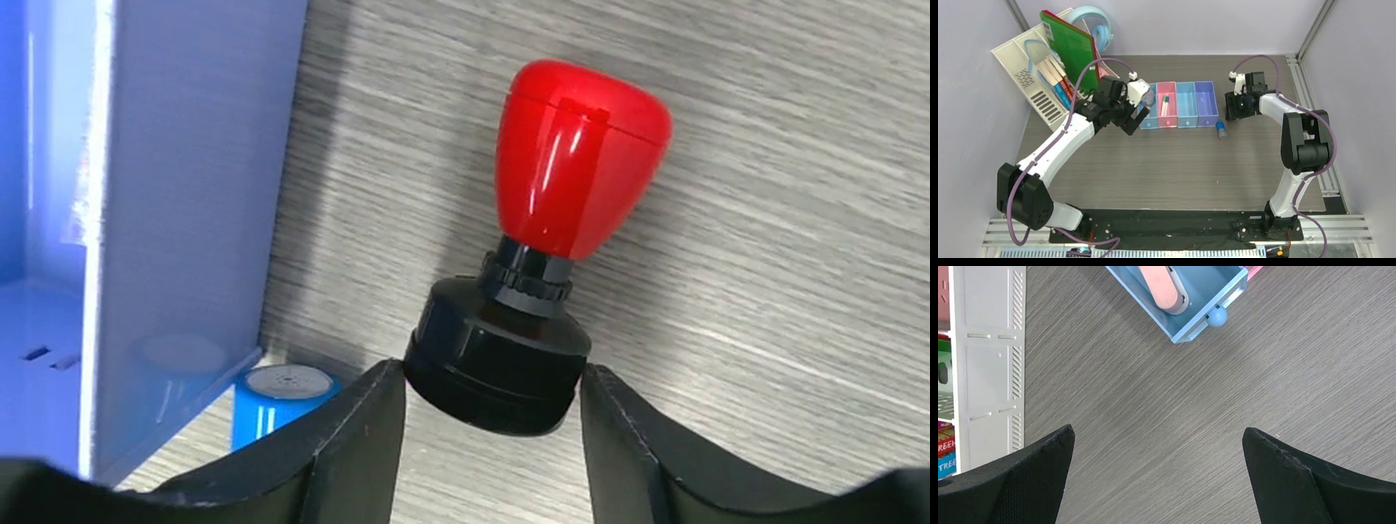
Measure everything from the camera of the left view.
(1) Compared with the jaws, is the red-and-black stamp @ 577,164 on the left or the right?
Solution: From what I can see, right.
(2) Compared with the jaws, is the violet-blue bin @ 189,135 on the left or the right?
Solution: From what I can see, left.
(3) Compared with the jaws, is the stubby blue-grey cylinder @ 278,401 on the left or the right?
Solution: From what I can see, left.
(4) By how much should the gripper move forward to bring its tips level with the red-and-black stamp @ 577,164?
Solution: I'd say 16mm.
(5) What is the distance between the camera and the violet-blue bin @ 189,135?
Solution: Somewhere near 111mm.
(6) camera to the stubby blue-grey cylinder @ 278,401 distance pls
Solution: Its depth is about 150mm.
